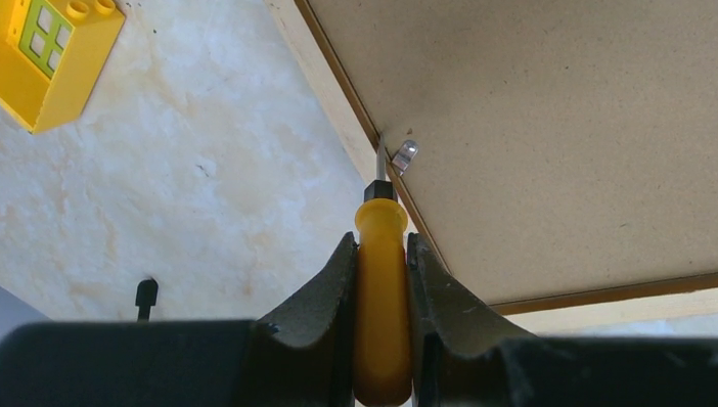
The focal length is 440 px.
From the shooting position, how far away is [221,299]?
0.36 m

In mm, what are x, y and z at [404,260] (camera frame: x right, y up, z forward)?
(13, -16, 126)

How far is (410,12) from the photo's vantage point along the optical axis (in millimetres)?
180

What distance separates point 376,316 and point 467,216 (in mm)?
128

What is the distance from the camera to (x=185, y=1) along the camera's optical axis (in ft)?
0.76

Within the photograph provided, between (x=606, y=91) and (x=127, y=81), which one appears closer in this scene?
(x=606, y=91)

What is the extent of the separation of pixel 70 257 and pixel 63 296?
7.3 centimetres

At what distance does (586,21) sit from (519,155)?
0.06 metres

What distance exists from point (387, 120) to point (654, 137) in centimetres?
11.4

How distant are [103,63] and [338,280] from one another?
0.824ft

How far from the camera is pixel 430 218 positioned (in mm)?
231

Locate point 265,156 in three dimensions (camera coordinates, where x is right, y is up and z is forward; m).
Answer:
(-0.055, 0.028, 0.266)

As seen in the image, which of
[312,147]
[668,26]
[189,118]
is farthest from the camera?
[189,118]

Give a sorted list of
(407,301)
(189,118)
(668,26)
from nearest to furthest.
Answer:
(407,301), (668,26), (189,118)

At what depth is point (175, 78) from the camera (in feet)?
0.85

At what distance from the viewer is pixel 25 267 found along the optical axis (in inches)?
18.32

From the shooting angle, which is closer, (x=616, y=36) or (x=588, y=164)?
(x=616, y=36)

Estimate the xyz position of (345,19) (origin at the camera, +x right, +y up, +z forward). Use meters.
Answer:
(-0.006, 0.081, 0.193)

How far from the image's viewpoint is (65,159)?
34.3cm

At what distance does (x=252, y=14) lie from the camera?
0.22 m

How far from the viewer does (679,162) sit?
169 millimetres

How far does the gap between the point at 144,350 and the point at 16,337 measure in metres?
0.01

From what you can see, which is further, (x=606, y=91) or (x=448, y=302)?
(x=606, y=91)
